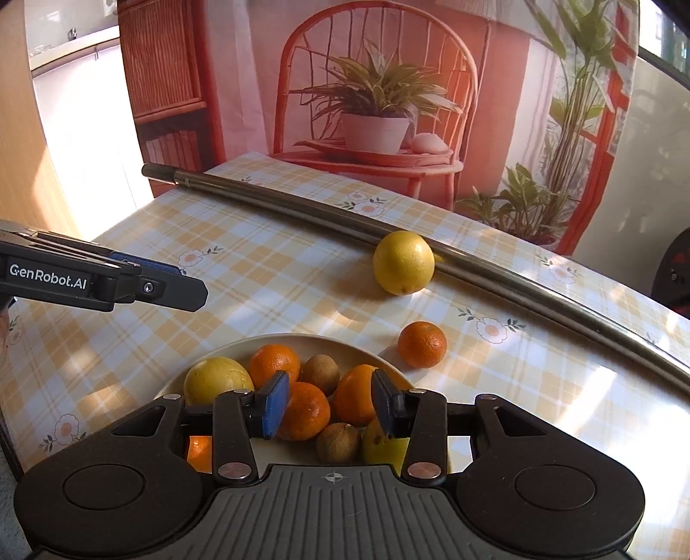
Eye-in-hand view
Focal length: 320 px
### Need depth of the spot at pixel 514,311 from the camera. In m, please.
0.283 meters

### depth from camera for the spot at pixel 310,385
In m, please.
0.195 meters

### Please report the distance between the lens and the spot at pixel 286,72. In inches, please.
19.7 inches

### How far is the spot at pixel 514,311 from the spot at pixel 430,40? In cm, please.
53.6 centimeters

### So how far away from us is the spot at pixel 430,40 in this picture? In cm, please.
44.3 centimeters

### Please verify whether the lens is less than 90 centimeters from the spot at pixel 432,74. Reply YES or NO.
YES

